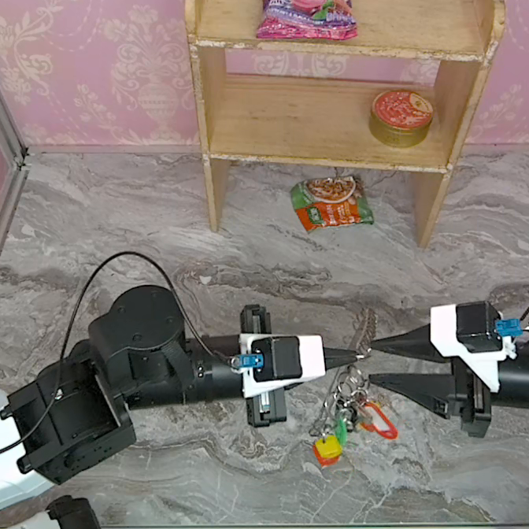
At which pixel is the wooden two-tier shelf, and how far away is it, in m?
(450, 13), 0.806 m
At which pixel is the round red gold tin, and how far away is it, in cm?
(398, 119), 93.0 cm
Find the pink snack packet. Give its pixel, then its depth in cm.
(296, 4), 76.9 cm
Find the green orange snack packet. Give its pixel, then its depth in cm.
(321, 202), 112.2 cm
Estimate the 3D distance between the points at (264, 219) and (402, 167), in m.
0.310
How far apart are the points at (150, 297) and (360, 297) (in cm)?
61.9
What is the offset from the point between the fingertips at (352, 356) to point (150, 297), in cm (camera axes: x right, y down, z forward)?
-16.9, -6.7, -8.7
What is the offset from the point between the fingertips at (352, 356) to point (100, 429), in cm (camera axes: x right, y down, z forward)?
-20.9, 3.6, -8.3
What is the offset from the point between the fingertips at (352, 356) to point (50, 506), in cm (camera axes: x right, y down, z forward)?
-32.3, 20.2, 12.3
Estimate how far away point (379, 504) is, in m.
0.795
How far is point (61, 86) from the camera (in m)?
1.147
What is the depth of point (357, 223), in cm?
109.9
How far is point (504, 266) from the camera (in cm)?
104.9
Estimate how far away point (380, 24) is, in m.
0.791
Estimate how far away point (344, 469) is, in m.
0.829
